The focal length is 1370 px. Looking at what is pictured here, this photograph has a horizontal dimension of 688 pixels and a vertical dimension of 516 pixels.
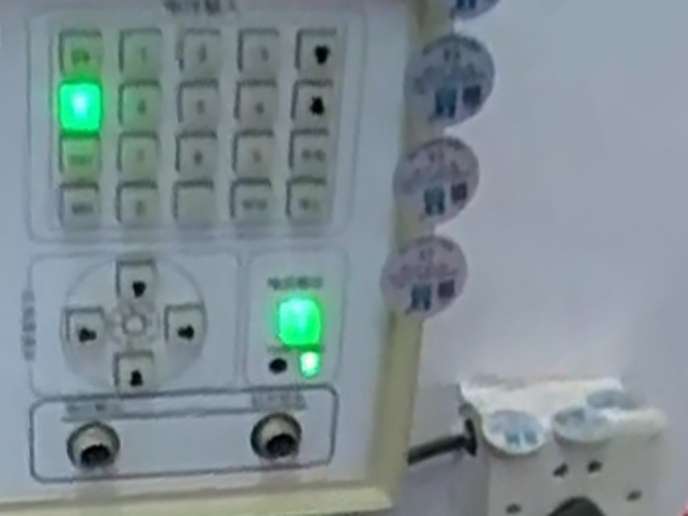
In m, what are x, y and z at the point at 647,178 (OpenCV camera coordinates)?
(0.139, -0.036, 0.648)

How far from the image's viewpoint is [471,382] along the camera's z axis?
65.5cm

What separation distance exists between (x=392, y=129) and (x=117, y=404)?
0.390 feet

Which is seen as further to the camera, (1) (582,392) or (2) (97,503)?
(1) (582,392)

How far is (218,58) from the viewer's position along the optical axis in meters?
0.380

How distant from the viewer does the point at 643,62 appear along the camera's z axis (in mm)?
619

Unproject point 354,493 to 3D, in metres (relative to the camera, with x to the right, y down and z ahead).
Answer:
(0.003, 0.077, 0.451)

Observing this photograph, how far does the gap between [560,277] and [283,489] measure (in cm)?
24.7

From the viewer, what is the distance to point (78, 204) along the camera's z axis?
15.15 inches

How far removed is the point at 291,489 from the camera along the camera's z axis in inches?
17.47

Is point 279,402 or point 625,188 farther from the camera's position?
point 625,188

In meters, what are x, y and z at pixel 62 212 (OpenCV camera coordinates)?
(-0.082, -0.013, 0.390)

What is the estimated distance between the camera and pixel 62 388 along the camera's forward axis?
41.0cm

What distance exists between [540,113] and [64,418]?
273 millimetres

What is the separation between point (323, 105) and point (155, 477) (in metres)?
0.131

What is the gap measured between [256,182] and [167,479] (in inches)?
4.08

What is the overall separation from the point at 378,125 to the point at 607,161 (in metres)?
0.255

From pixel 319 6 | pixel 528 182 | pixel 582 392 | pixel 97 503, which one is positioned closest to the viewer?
pixel 319 6

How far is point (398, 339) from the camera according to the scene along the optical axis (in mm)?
431

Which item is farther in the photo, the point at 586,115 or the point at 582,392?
the point at 582,392

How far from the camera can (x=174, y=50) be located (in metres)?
0.374

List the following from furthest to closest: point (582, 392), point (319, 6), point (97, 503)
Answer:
point (582, 392)
point (97, 503)
point (319, 6)

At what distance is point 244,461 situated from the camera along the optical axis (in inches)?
17.20
